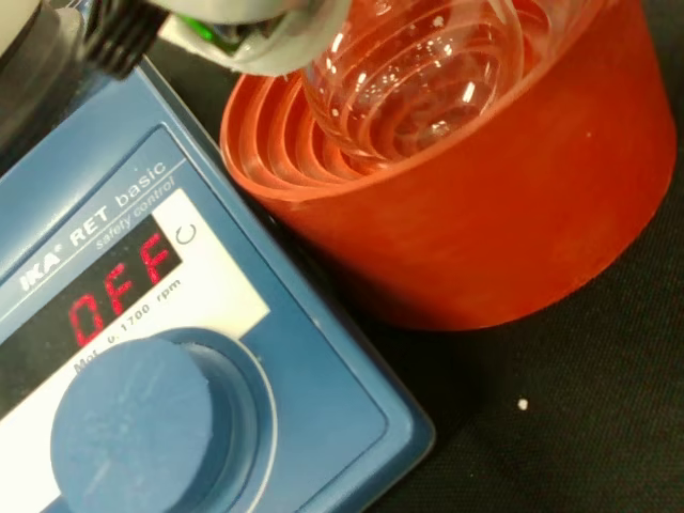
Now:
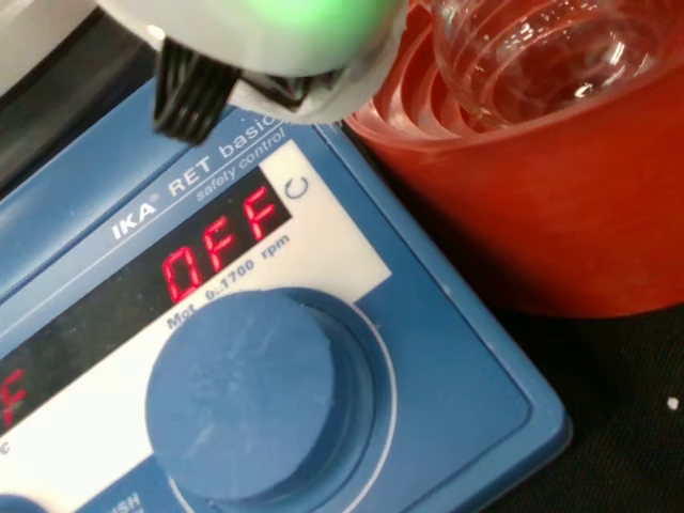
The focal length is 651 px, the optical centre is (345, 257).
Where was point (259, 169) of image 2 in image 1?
[151, 217]
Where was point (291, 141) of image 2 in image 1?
[179, 190]
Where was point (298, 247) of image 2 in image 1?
[189, 290]
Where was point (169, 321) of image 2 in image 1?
[75, 365]
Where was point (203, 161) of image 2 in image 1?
[101, 211]
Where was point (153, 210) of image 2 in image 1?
[57, 259]
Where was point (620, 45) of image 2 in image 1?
[469, 86]
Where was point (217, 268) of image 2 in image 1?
[117, 313]
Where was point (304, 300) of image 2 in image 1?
[194, 339]
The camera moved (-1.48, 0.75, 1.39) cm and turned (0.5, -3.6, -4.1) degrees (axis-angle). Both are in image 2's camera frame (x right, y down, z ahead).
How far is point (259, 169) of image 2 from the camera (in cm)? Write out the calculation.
Same point in image 1: (151, 217)
Lens distortion: small
Corrected for the turn = (151, 217) rotated by (-0.5, 3.6, 4.1) degrees = (198, 211)
Disparity in x = 198 - 259 = -61 px
Pixels from centre = 198 - 345 = -147 px
Depth = (focal length · move right - pixels from centre · move ahead) / disparity = (651 · (-1.48) - (-147) · 1.39) / (-61) = (-963.48 - (-204.33)) / (-61) = -759.15 / (-61) = 12.4 cm
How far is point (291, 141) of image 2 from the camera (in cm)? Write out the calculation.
Same point in image 1: (179, 190)
Lens distortion: small
Corrected for the turn = (179, 190) rotated by (-0.5, 3.6, 4.1) degrees = (227, 187)
Disparity in x = 227 - 291 = -64 px
Pixels from centre = 227 - 345 = -118 px
Depth = (focal length · move right - pixels from centre · move ahead) / disparity = (651 · (-1.48) - (-118) · 1.39) / (-64) = (-963.48 - (-164.02)) / (-64) = -799.46 / (-64) = 12.5 cm
